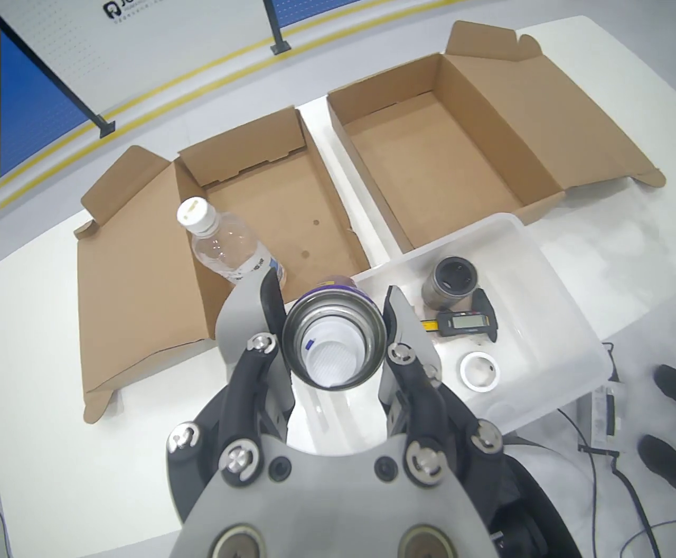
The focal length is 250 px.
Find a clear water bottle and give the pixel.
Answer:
(227, 248)

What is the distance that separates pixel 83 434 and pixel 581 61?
45.02 inches

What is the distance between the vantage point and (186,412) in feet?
1.15

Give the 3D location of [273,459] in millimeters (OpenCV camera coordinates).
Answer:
(-15, 42, 61)

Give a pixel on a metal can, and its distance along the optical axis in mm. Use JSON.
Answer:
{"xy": [332, 338], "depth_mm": 103}

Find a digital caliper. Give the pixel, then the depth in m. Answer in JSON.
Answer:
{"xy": [465, 323], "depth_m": 0.324}

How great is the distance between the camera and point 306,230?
1.334ft

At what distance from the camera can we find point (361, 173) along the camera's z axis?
0.40 meters

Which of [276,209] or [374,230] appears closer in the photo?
[374,230]

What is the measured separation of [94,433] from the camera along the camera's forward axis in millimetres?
358

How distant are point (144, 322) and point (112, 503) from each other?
0.871 ft

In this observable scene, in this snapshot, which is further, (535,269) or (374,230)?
(374,230)

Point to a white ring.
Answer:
(478, 371)

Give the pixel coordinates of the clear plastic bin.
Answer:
(554, 296)

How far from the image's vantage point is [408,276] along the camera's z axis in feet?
1.10

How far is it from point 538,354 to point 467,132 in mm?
369

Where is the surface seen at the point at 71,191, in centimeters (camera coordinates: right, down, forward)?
(-188.1, -70.8, 167.9)

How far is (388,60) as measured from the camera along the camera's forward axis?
5.348ft

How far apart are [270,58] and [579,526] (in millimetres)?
2795

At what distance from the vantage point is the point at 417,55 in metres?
1.61

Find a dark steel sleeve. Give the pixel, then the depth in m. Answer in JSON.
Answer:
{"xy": [449, 282], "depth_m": 0.308}

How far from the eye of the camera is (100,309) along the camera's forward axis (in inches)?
15.61

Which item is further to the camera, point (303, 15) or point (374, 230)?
point (303, 15)
